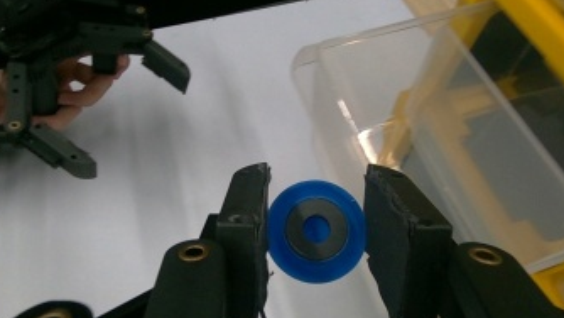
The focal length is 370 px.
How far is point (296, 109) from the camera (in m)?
0.40
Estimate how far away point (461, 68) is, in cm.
17.5
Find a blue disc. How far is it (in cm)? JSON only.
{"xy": [316, 217], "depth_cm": 8.6}
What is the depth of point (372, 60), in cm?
18.7
